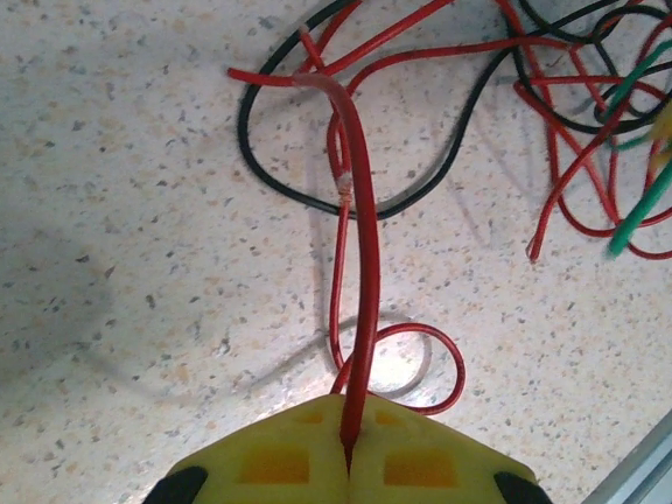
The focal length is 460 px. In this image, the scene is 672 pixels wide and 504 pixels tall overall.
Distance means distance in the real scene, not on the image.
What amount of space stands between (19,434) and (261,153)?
106 mm

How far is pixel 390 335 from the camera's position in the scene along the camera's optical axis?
16.9 cm

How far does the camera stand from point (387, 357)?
6.82 inches

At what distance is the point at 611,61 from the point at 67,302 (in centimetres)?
25.7

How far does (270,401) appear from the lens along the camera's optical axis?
153mm

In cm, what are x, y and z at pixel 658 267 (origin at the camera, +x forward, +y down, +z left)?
(24.9, 0.9, -18.1)

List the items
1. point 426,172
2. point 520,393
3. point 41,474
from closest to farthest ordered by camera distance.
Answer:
point 41,474, point 426,172, point 520,393

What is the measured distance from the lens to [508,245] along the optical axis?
0.199 metres

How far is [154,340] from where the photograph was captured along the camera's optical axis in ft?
0.451

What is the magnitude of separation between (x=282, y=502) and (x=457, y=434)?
0.101ft

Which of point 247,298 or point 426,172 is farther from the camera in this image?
point 426,172

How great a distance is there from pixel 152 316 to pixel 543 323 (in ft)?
0.556

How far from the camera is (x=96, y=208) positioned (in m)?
0.130

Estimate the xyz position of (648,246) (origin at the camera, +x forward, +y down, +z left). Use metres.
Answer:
(0.244, -0.003, -0.171)

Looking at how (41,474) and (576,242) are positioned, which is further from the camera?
(576,242)

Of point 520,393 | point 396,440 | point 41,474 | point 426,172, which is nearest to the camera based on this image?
point 396,440

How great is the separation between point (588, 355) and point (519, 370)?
48 millimetres

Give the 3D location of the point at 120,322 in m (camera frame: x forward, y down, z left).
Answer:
(0.133, 0.021, 0.063)

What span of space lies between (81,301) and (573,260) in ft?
0.683

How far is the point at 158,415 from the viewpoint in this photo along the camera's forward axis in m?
0.138

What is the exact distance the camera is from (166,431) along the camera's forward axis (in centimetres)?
13.9

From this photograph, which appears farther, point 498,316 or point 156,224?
point 498,316

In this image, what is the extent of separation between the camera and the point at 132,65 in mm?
133
